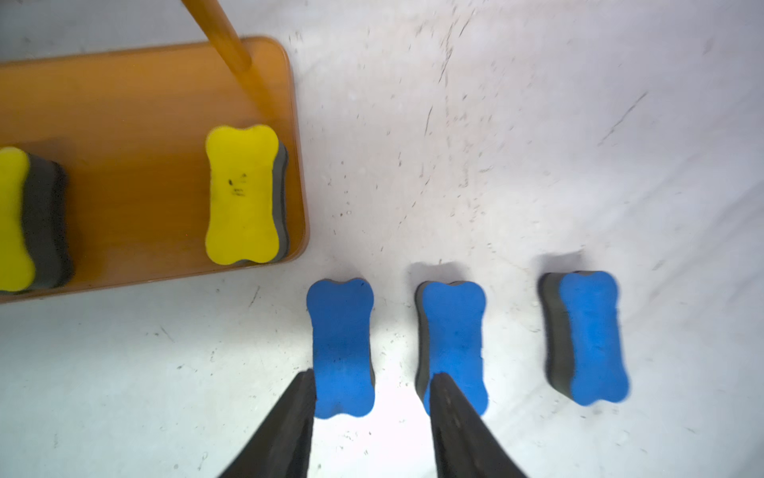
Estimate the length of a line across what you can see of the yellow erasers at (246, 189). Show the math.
Actual size ≈ 6.7 cm
Edge pixels: (246, 128), (247, 261)
Size in pixels = √((247 - 246)² + (261 - 128)²) = 133 px
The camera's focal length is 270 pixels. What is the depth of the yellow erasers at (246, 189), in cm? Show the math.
Depth = focal length × actual size / size in pixels = 270 × 6.7 / 133 = 13.6 cm
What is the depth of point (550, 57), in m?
0.193
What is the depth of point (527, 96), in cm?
18.9
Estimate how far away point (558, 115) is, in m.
0.189
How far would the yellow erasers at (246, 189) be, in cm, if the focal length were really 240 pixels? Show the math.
Depth = focal length × actual size / size in pixels = 240 × 6.7 / 133 = 12.1 cm
